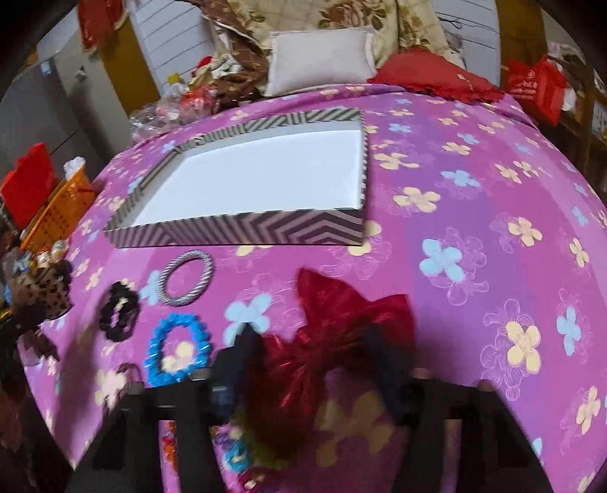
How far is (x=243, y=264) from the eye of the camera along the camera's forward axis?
0.186 meters

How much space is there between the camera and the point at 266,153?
0.963 ft

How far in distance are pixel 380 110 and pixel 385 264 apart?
36.3 cm

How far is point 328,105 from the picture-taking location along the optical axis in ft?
1.296

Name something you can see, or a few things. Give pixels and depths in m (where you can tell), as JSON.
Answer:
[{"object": "red bow", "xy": [342, 322], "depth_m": 0.126}, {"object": "silver bangle", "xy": [186, 279]}]

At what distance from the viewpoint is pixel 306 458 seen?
0.097 meters

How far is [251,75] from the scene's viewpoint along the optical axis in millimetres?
644

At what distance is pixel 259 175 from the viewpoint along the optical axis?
263 millimetres

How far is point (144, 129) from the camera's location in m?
0.647

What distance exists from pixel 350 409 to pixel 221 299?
120 mm

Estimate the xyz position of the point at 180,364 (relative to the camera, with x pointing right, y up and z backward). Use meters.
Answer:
(-0.092, -0.070, -0.144)

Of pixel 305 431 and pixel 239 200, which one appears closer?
pixel 305 431

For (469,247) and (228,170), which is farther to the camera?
(228,170)

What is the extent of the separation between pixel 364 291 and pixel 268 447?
113 mm

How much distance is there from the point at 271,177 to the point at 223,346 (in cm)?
19.1

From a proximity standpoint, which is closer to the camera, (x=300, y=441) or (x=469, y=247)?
(x=300, y=441)

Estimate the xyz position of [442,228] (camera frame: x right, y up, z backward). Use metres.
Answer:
(0.113, 0.034, -0.168)

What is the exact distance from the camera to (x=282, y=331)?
0.147 metres
